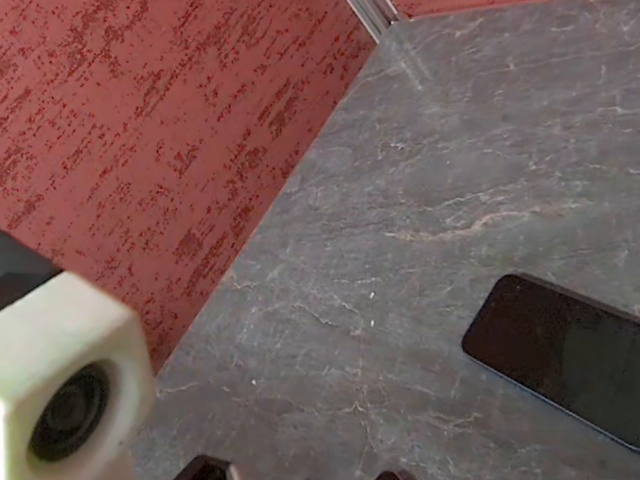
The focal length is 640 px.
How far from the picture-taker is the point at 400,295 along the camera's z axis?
59.2cm

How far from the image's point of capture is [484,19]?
0.76m

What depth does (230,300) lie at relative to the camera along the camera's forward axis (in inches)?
29.38

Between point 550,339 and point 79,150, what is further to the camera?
point 79,150

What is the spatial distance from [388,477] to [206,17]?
0.54m

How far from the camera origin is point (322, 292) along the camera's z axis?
2.163 ft

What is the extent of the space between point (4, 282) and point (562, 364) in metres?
0.41

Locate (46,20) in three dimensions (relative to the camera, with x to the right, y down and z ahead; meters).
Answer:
(-0.299, -0.224, 0.648)

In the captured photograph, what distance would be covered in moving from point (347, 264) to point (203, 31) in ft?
1.09

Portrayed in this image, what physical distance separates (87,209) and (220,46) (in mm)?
252

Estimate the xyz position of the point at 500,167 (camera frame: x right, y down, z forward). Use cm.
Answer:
(16.3, -6.6, 60.8)

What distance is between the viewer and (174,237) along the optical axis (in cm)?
79.0

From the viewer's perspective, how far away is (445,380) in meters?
0.52

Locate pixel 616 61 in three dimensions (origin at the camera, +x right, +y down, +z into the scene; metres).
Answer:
(0.264, -0.154, 0.594)

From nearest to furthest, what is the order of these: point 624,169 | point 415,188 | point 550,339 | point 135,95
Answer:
1. point 550,339
2. point 624,169
3. point 415,188
4. point 135,95

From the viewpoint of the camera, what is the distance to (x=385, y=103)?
2.568 feet

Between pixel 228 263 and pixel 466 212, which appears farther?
pixel 228 263

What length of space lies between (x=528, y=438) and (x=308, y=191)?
1.296 feet

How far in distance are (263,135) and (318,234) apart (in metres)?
0.19

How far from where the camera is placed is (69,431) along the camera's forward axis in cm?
11.7

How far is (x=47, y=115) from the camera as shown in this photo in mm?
667

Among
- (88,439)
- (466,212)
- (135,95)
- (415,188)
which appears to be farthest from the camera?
(135,95)

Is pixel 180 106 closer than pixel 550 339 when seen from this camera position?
No
